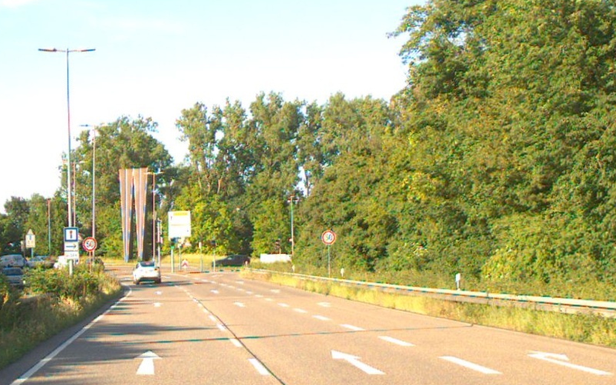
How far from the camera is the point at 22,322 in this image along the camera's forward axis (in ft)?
86.8

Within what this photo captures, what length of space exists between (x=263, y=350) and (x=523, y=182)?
72.3 ft

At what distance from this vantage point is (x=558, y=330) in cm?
2677

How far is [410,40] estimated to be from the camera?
188 ft

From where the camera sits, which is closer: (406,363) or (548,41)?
(406,363)

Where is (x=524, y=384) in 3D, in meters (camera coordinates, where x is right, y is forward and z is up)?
(2.84, 16.58, -2.42)

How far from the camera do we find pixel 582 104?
32831 mm

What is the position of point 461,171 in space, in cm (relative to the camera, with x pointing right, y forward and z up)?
(604, 5011, 76)

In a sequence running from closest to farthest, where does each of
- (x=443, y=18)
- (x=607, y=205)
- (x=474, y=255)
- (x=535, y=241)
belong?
(x=607, y=205) → (x=535, y=241) → (x=474, y=255) → (x=443, y=18)

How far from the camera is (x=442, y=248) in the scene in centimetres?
5535

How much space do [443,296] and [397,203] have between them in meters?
29.0

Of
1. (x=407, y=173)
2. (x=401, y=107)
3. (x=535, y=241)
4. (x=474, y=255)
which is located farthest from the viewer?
(x=407, y=173)

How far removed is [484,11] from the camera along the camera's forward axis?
52.9 meters

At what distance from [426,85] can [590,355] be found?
111 feet

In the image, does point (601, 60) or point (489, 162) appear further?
point (489, 162)

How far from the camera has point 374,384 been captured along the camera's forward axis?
1643 centimetres

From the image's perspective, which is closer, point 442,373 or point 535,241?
point 442,373

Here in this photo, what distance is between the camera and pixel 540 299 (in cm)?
2940

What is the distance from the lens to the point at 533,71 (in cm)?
3304

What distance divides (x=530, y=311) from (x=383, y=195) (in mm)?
37711

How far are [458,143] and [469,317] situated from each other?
64.6 feet

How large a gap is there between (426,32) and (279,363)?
39046 millimetres

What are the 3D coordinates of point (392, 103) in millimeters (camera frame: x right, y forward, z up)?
(3936, 59267, 3998)
